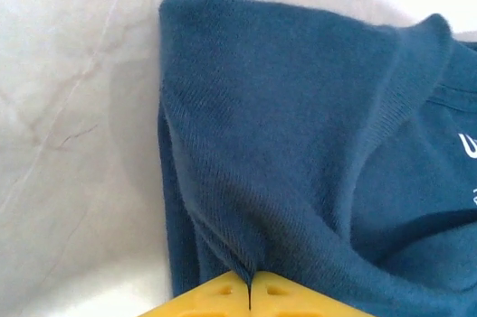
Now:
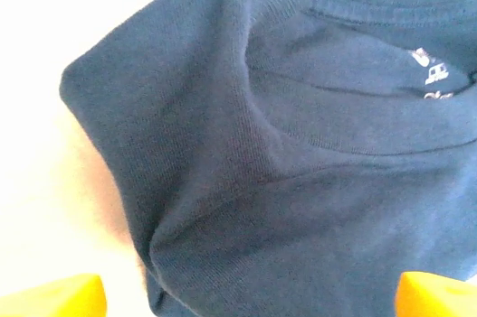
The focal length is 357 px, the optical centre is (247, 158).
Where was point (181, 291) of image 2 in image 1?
out of view
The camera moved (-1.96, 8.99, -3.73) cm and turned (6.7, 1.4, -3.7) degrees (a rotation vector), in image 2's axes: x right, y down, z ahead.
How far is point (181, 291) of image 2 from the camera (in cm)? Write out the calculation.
In image 1: out of view, so can't triangulate
Depth by eye ≈ 11.2 cm
